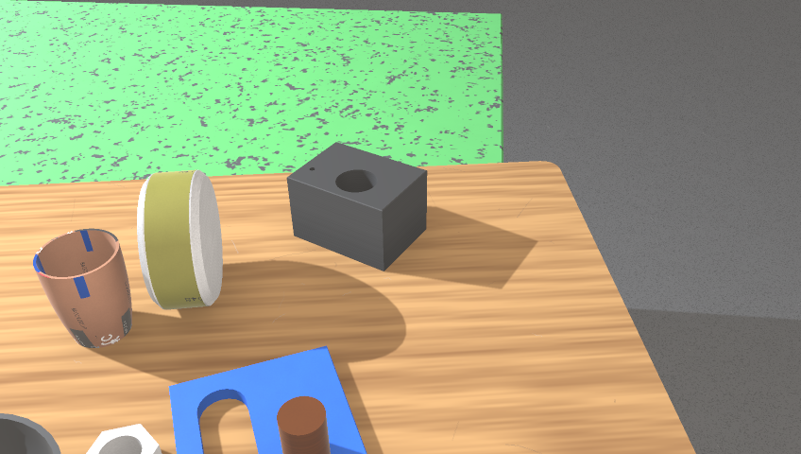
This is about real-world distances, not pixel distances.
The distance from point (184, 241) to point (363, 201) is 12 cm.
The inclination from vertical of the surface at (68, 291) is 1 degree.
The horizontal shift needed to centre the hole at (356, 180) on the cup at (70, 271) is 18 cm.
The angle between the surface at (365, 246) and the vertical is 0 degrees.
